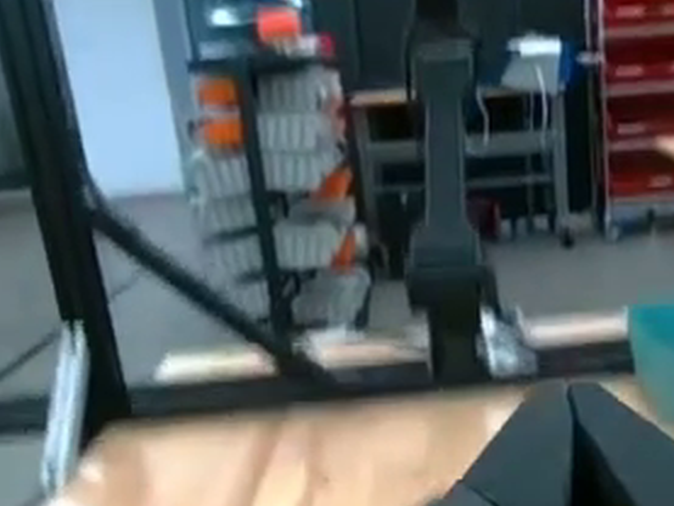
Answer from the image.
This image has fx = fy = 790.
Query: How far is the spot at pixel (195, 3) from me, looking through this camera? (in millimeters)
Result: 4540 millimeters
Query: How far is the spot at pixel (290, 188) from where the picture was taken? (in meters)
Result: 2.572 meters
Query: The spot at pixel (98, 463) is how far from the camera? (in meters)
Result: 0.774 meters
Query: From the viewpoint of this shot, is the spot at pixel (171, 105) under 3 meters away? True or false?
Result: False
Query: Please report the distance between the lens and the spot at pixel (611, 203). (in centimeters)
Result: 349.7 centimeters
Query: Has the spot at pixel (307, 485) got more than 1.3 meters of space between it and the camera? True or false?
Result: False
